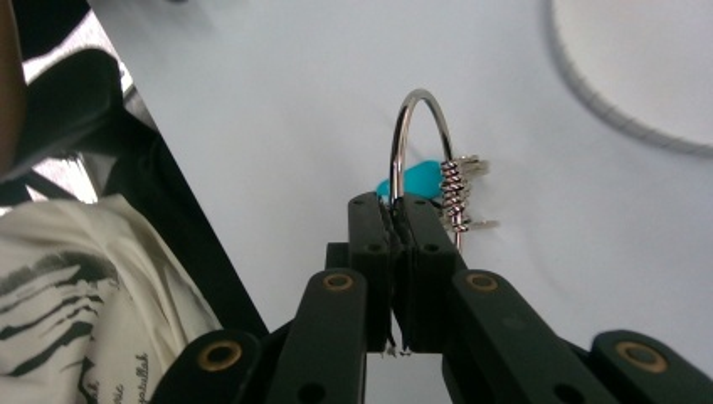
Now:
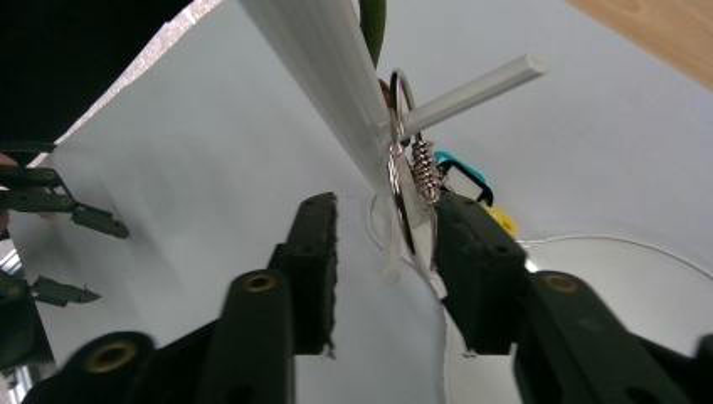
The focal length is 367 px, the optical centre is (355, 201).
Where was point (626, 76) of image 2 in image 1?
out of view
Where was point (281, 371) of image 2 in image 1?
on the gripper
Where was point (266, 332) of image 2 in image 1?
on the gripper
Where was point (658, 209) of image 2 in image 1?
out of view
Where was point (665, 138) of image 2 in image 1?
out of view
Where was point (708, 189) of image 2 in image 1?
out of view
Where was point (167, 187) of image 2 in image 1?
out of view
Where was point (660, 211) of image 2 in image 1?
out of view
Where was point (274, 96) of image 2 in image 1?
out of view
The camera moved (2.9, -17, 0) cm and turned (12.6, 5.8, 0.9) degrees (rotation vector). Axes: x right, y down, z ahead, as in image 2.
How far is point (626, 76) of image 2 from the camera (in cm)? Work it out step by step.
Match in image 1: out of view, so can't triangulate
Estimated depth ≈ 24.4 cm
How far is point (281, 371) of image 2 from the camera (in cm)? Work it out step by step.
Match in image 1: it moves with the camera, so can't triangulate
Estimated depth ≈ 5.0 cm
